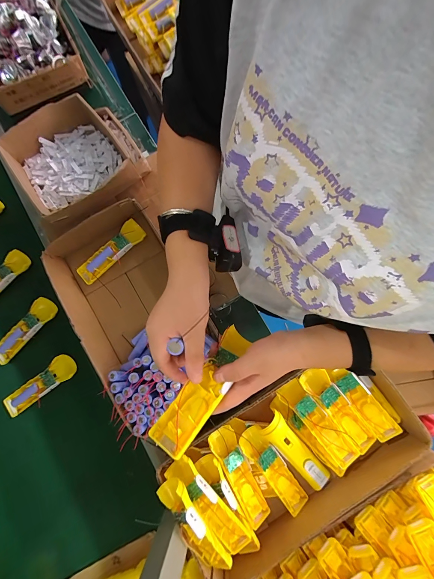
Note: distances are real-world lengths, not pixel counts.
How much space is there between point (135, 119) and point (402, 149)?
0.66 meters

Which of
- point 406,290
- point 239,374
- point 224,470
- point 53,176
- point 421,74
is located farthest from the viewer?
point 53,176

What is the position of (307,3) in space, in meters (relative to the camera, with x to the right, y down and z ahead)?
(0.050, -0.159, 0.146)

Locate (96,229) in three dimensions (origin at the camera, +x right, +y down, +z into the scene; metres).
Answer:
(-0.250, -0.124, 0.547)

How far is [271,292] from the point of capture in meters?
0.41

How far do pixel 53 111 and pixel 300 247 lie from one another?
581 mm

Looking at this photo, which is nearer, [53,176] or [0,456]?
[53,176]

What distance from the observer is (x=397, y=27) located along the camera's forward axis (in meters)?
0.12

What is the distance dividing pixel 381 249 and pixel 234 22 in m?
0.19

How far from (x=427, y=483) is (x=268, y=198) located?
1.647 feet

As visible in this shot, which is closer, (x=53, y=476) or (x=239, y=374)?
(x=239, y=374)

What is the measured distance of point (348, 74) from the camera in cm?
15.0

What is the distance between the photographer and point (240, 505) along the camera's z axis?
0.45 meters

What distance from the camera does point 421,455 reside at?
0.43 m

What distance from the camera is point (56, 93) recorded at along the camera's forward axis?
2.051 ft

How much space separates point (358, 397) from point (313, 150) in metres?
0.45

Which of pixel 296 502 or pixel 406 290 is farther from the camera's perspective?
pixel 296 502

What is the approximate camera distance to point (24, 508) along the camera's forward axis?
2.154 ft

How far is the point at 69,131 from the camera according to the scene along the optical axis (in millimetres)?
572

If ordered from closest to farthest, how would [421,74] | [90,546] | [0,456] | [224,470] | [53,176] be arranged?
[421,74]
[224,470]
[53,176]
[90,546]
[0,456]

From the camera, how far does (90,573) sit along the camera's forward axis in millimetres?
511

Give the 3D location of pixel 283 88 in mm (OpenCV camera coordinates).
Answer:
(44, -133, 174)

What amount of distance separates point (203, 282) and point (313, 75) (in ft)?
0.61
